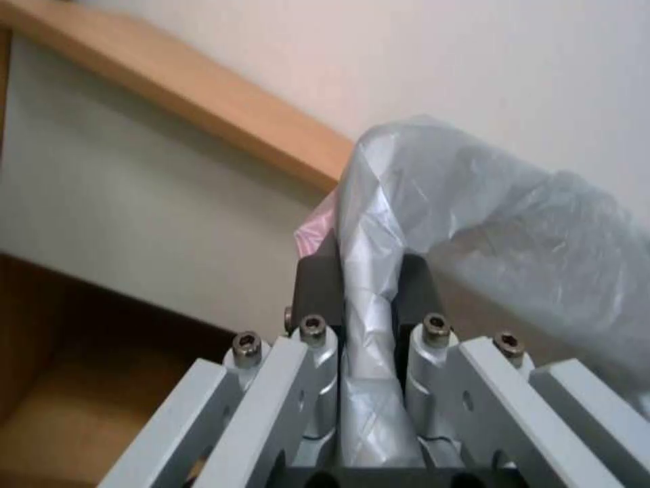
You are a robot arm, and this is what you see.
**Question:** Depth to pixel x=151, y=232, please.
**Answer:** Close to 30.1 cm.

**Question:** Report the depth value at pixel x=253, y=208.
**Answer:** Around 30.9 cm.

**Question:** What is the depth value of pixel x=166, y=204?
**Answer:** Looks like 29.5 cm.

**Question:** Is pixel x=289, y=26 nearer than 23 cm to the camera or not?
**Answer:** No

